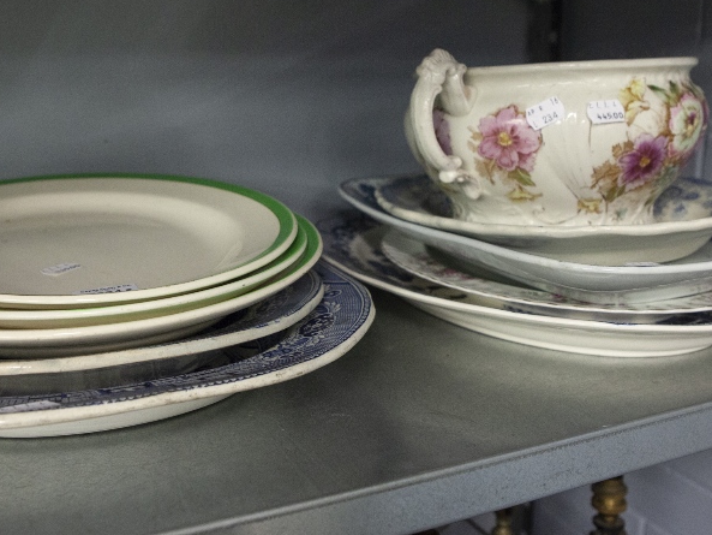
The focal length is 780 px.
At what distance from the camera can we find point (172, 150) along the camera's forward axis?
28.7 inches

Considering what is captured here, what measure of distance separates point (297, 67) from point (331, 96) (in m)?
0.05

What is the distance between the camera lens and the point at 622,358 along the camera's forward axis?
0.52 metres

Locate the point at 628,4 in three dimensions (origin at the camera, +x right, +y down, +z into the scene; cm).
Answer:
(29, -28, 83)

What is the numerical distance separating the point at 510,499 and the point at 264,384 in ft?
0.46

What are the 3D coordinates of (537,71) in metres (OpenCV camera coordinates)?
(0.11, -0.12, 0.49)

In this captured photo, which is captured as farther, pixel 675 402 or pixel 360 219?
pixel 360 219

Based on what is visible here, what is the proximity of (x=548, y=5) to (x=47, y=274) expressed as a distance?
2.21 feet

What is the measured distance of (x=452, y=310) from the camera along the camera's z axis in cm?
55

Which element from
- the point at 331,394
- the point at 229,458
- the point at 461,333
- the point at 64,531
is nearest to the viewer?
the point at 64,531

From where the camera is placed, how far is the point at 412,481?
1.23ft

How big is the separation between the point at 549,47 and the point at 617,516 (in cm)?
51

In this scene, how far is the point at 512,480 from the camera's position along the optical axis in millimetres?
402

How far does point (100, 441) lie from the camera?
40 cm

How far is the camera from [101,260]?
0.48 m

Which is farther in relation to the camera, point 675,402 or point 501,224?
point 501,224

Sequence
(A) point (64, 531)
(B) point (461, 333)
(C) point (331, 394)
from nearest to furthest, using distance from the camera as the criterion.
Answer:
(A) point (64, 531) < (C) point (331, 394) < (B) point (461, 333)

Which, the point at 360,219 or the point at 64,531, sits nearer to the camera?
the point at 64,531

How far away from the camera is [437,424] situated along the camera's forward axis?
0.43 metres

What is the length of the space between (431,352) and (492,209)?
0.36 feet

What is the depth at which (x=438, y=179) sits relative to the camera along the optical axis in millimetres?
534

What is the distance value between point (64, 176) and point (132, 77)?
142mm

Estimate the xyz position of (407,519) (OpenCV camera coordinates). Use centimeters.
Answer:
(2, 12, 38)
